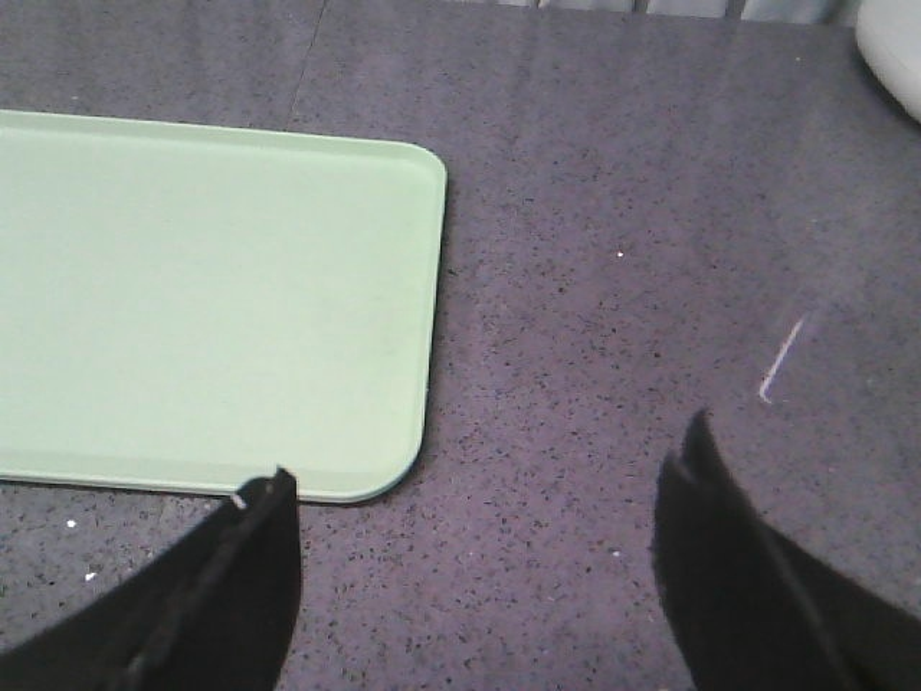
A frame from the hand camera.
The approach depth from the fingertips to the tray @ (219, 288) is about 277 mm.
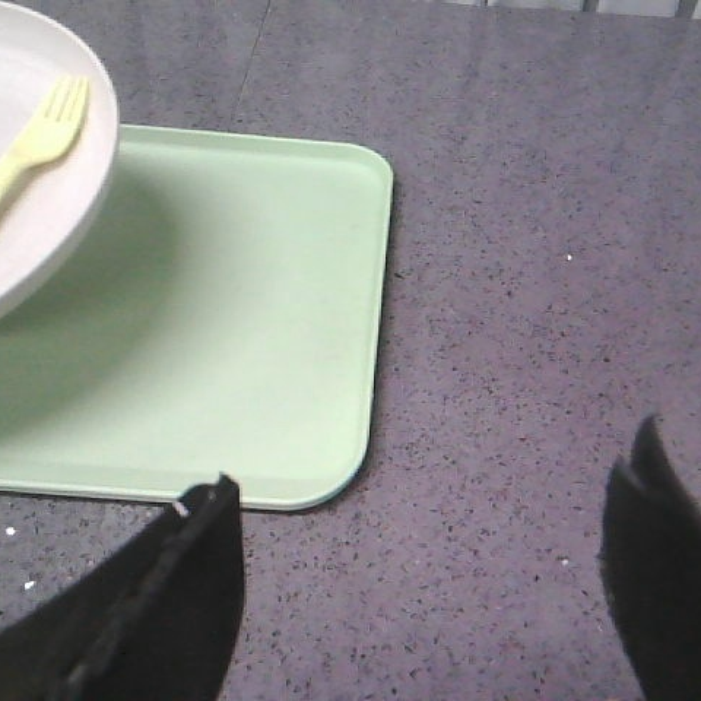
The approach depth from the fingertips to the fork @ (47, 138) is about 246 mm.
